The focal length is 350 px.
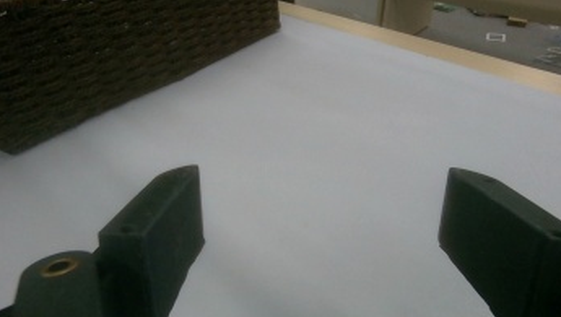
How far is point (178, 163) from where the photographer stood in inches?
12.11

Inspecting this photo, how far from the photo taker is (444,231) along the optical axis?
0.105m

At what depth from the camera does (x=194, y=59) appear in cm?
42.5

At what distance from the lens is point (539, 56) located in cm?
173.9

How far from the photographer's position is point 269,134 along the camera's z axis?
33.3 centimetres

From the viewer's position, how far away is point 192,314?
0.205 meters

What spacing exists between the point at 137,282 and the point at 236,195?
0.206m

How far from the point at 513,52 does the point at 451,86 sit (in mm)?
1798

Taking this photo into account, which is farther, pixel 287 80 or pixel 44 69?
pixel 287 80

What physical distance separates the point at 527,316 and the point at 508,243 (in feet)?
0.049

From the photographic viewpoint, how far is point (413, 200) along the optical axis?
0.854 ft

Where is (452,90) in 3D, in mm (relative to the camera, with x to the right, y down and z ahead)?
(184, -73, 372)

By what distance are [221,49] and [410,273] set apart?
0.348 metres

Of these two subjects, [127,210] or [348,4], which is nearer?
[127,210]

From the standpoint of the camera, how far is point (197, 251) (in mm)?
98

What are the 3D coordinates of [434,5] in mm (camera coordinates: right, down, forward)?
(992, -979, 2243)

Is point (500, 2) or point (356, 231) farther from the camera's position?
point (500, 2)
